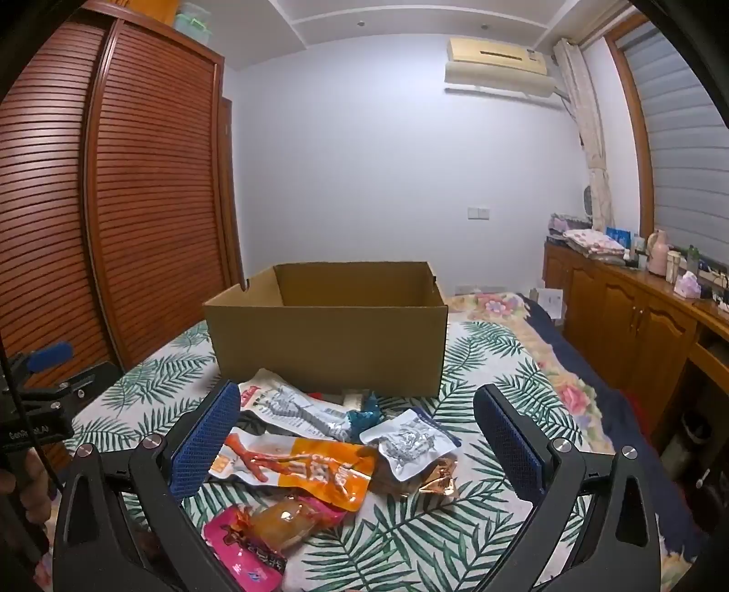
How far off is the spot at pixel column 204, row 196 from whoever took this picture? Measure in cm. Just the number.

108.0

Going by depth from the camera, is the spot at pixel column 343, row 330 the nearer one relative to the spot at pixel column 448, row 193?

yes

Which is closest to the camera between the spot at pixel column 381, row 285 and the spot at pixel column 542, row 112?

spot at pixel column 381, row 285

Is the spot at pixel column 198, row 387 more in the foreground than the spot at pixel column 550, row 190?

yes

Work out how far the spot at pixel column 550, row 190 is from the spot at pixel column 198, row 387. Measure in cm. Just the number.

248.3

